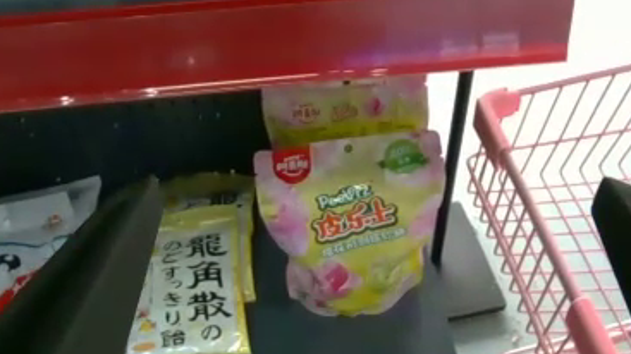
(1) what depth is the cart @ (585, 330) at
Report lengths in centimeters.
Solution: 34.5 centimeters
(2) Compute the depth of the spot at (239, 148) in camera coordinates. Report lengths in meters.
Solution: 0.717 meters
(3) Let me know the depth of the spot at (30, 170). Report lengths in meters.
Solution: 0.712 meters
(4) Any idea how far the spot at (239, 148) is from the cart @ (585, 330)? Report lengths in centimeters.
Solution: 47.6 centimeters
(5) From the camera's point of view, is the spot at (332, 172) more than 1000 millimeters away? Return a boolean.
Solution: false
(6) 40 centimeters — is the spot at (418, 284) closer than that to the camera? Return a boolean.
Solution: false
